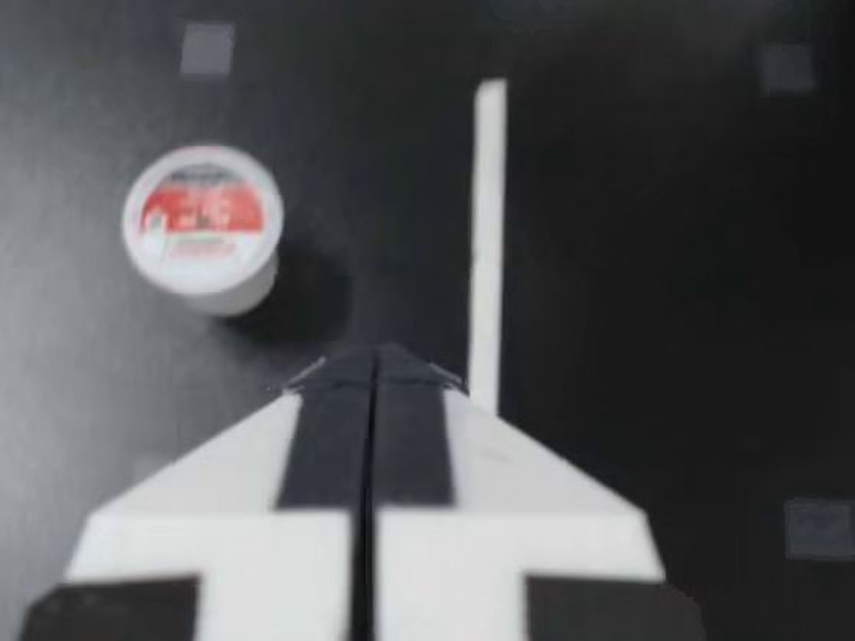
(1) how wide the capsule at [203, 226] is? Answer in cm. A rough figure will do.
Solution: 5 cm.
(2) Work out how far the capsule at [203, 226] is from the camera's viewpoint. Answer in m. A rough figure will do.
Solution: 0.31 m.
